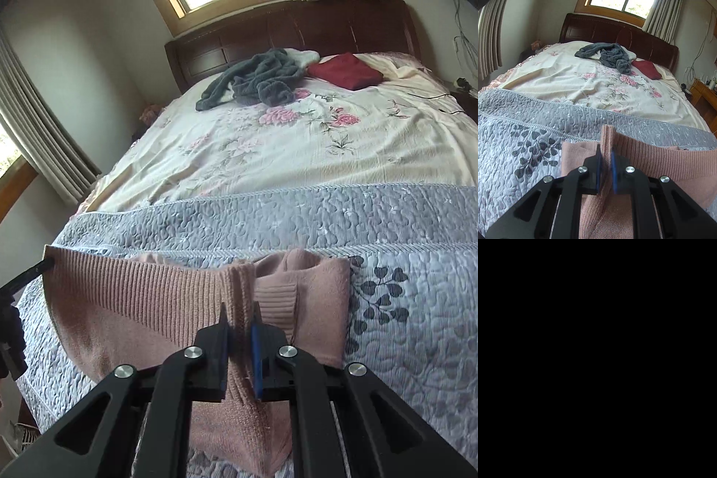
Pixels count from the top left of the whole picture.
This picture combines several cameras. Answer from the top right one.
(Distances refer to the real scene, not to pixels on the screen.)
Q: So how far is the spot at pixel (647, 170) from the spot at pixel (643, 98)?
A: 62.6 centimetres
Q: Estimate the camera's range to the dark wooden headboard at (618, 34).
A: 122.5 centimetres
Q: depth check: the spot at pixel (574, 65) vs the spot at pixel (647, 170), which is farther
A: The spot at pixel (574, 65)
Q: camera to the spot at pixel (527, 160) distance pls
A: 23.9 centimetres
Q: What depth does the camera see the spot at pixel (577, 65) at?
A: 77.7 centimetres
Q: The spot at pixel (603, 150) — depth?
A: 10.9 centimetres
